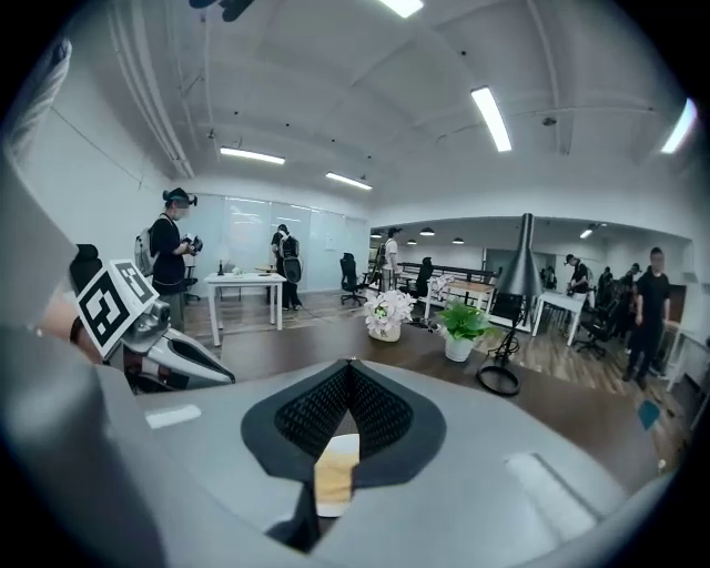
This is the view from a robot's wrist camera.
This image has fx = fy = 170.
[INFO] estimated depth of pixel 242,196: 11.0 ft.
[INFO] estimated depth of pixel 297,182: 13.2 ft.
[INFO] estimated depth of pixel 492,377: 1.2 ft.
